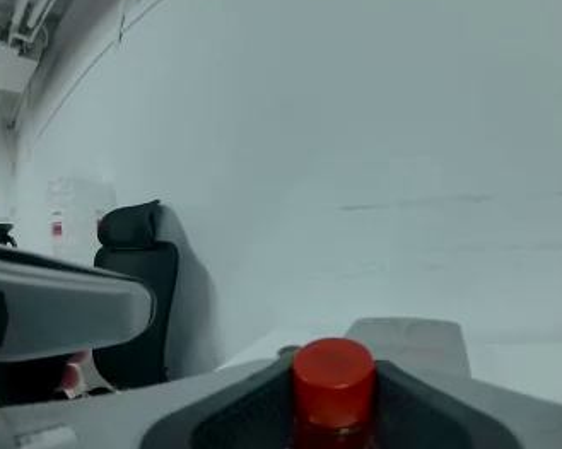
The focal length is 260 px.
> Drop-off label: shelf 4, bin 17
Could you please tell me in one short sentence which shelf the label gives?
The label gives shelf 4.
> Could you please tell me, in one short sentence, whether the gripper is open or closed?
The gripper is closed around an object.
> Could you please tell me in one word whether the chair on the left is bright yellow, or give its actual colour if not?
Black
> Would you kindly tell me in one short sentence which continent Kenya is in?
Kenya is in Africa.
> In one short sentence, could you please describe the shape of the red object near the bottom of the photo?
It is cylindrical with a round top.
> Figure out the depth difference between the spot at (142, 122) and the closer spot at (542, 46)
28.3 inches.
